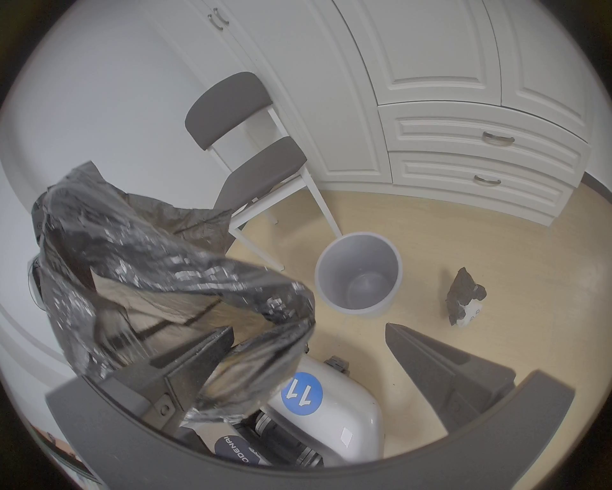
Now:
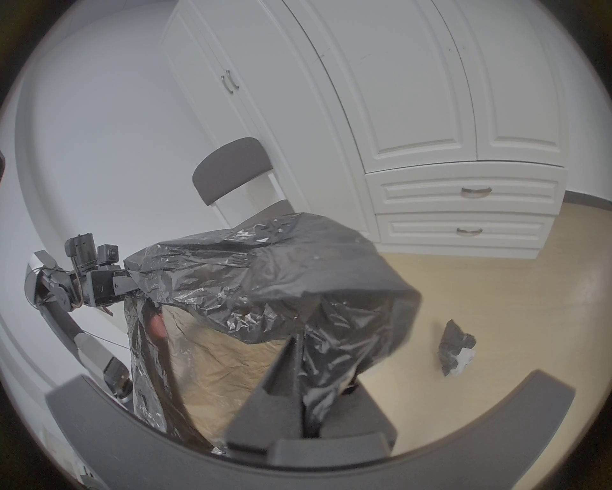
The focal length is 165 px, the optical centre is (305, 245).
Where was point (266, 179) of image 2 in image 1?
[266, 115]
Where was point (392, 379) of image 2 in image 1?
[397, 322]
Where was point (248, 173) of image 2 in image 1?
[246, 110]
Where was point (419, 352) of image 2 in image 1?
[426, 298]
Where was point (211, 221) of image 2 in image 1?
[211, 166]
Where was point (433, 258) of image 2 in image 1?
[445, 205]
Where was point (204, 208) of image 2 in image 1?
[201, 153]
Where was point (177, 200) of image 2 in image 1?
[172, 151]
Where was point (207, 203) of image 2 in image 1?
[204, 147]
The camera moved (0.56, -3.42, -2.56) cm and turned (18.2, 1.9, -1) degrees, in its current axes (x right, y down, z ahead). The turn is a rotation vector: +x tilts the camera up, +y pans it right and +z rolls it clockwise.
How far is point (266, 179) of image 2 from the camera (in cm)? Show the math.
Match in image 1: (266, 115)
Lens distortion: too large to triangulate
Depth by eye ≈ 85.6 cm
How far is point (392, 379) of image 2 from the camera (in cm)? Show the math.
Match in image 1: (397, 322)
Lens distortion: too large to triangulate
Depth by eye ≈ 41.2 cm
